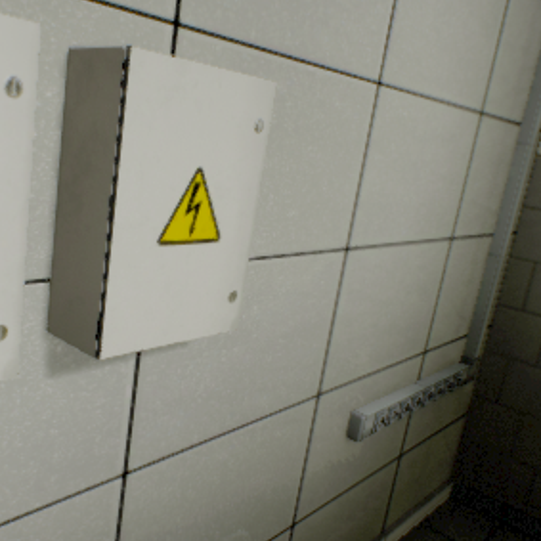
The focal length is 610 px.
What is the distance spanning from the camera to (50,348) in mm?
1116

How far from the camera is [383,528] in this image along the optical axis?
9.36ft

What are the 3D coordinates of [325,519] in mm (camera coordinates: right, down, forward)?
(192, 939, 2327)

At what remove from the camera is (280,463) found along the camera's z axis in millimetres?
1938

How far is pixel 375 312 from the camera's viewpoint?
220 centimetres

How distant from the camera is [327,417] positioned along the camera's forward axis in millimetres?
2119

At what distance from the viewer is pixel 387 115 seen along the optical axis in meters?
1.91

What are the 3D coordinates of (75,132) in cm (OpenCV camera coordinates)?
(-33, -23, 100)

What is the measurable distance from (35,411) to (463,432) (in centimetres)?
281

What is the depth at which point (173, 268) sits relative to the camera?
109 cm

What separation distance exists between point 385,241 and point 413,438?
3.80ft

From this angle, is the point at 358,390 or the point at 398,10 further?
the point at 358,390

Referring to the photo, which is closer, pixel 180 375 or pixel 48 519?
pixel 48 519

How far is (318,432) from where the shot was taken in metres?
2.09

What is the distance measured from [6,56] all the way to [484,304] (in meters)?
2.64

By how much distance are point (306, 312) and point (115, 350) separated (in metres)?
0.88

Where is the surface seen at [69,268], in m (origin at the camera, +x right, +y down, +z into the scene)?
(-0.36, 0.00, 1.04)

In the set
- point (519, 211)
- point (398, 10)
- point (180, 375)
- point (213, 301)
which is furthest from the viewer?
point (519, 211)

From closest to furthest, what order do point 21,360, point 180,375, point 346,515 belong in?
1. point 21,360
2. point 180,375
3. point 346,515

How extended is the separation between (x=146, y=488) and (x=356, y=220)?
1.00 meters

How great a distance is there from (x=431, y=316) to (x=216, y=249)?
1.65 m

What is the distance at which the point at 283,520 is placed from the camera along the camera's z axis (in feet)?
6.76

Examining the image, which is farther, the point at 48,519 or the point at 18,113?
the point at 48,519
